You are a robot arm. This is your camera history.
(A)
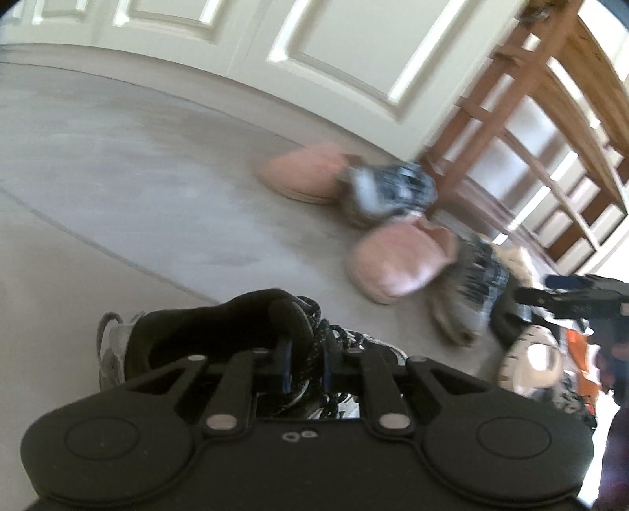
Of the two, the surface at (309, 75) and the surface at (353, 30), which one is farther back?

surface at (309, 75)

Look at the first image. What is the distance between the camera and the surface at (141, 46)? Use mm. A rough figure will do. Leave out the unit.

394

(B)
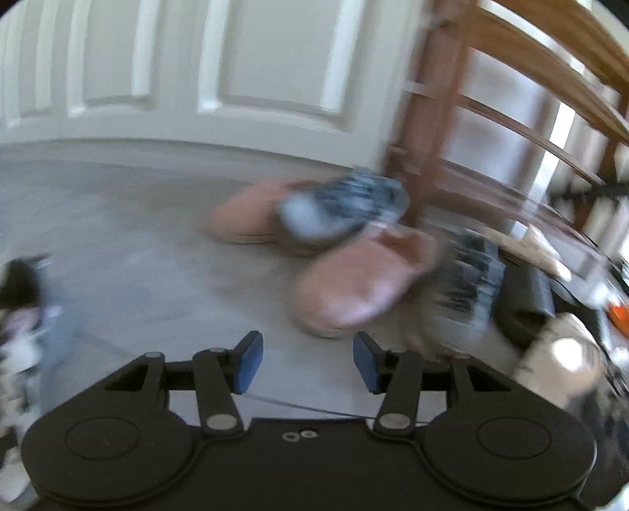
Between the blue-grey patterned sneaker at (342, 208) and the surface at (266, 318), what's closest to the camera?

surface at (266, 318)

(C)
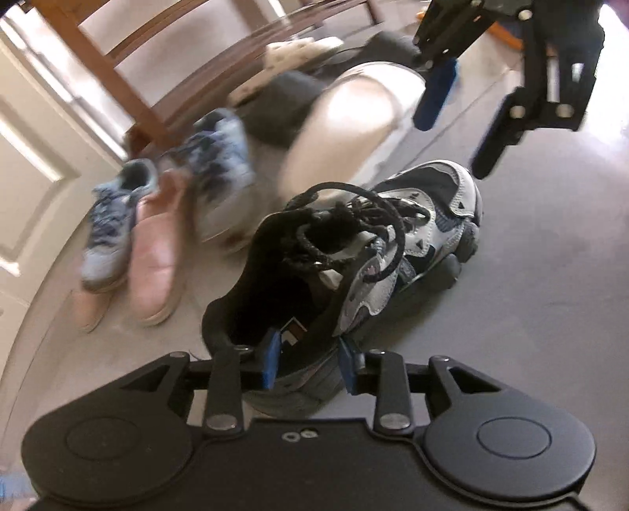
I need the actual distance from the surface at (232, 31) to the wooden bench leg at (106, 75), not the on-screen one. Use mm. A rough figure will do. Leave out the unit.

552

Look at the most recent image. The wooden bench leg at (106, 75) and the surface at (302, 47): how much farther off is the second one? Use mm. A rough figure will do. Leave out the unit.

104

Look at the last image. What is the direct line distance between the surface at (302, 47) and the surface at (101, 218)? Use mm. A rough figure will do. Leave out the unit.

433

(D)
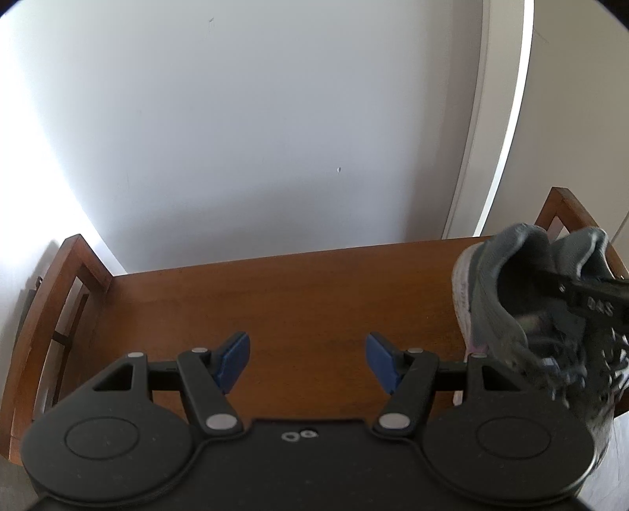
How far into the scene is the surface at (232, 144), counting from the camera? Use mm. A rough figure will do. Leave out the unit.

305

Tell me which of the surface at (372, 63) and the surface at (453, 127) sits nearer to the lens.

surface at (372, 63)

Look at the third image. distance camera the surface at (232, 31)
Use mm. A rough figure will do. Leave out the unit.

652

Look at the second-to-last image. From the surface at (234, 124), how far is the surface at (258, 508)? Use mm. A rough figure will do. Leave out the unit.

375

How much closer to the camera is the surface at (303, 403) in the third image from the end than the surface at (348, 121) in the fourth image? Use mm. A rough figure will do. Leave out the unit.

40

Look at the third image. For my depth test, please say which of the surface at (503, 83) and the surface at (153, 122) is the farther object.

surface at (153, 122)

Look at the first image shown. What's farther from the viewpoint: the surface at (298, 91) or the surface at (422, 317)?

surface at (298, 91)

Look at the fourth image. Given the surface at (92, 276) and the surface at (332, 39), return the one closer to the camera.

surface at (332, 39)

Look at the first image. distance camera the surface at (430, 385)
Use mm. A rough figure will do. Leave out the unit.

72

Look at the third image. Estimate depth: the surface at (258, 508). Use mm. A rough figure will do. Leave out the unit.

34

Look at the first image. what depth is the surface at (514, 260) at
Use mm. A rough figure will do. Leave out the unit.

562

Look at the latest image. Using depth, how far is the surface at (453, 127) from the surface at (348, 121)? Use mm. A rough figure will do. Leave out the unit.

124

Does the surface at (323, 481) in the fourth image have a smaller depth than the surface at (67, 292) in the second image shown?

Yes.

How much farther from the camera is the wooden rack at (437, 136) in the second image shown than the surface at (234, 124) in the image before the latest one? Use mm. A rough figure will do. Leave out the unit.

98

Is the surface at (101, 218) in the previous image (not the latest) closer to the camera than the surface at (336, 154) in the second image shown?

Yes.

